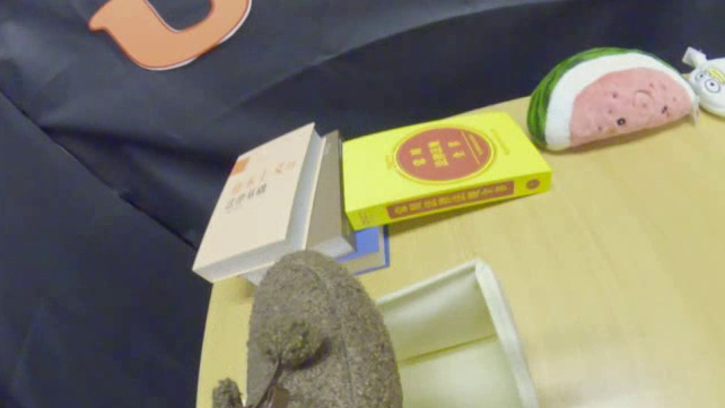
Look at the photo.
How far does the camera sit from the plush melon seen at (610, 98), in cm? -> 39.9
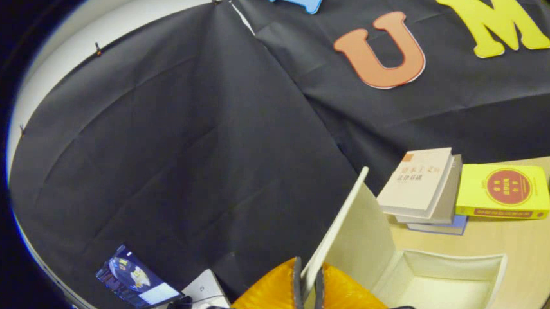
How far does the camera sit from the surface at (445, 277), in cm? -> 22.7
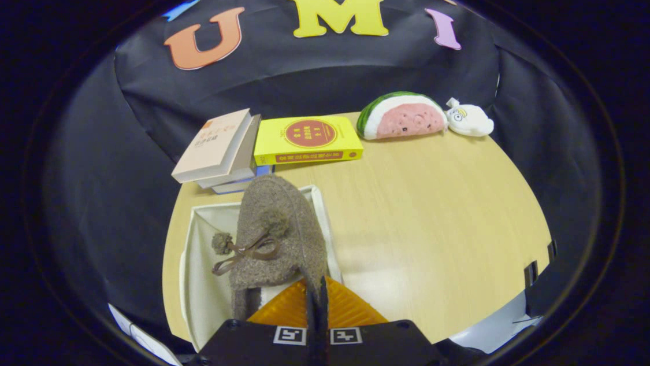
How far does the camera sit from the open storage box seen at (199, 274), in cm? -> 17.8
